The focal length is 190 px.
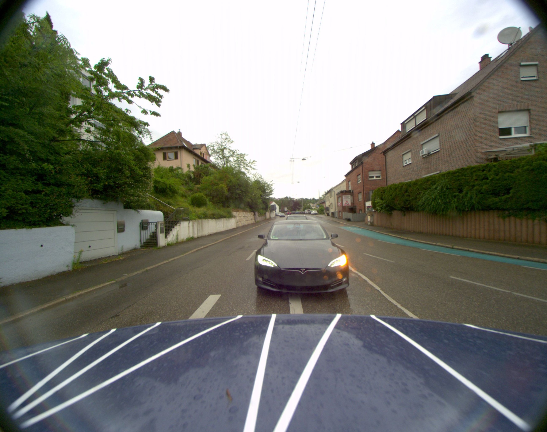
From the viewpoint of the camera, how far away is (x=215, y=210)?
69.2ft

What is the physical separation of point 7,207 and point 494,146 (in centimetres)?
2161

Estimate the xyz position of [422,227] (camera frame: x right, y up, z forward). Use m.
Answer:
(10.46, -0.66, 13.61)

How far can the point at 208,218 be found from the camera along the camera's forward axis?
55.9 feet

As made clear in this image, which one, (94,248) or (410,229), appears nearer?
(94,248)

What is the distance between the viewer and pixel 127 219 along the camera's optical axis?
32.8 feet

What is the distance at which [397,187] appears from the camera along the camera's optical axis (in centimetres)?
1505

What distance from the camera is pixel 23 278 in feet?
17.0

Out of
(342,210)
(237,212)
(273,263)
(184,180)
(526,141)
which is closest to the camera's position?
(273,263)

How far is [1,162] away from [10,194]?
0.83m

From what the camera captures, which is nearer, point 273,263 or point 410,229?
point 273,263

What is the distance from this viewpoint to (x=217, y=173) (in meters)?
24.8

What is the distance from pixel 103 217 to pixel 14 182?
13.0 feet

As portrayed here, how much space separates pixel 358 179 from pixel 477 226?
22.2 metres

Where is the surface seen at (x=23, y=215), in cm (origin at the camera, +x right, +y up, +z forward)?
(-669, 8, 512)

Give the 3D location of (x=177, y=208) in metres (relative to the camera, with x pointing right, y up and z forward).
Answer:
(-7.27, 0.69, 14.40)

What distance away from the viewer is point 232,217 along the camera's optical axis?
22.9 m

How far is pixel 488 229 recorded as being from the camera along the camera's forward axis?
10.0 meters

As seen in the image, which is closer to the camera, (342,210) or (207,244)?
(207,244)

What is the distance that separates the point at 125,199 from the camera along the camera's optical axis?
865 centimetres

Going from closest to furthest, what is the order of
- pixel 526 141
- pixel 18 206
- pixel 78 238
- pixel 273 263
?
pixel 273 263, pixel 18 206, pixel 78 238, pixel 526 141

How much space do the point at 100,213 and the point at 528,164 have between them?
19.0 meters

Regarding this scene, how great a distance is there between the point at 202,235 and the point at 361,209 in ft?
82.7
